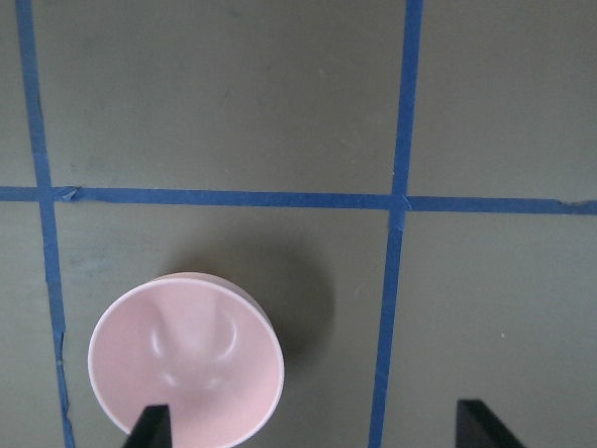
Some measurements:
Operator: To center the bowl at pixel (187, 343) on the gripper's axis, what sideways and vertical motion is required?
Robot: 77 mm to the left; 31 mm down
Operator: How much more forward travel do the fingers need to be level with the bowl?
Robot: 173 mm
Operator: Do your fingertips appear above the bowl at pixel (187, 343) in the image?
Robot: no
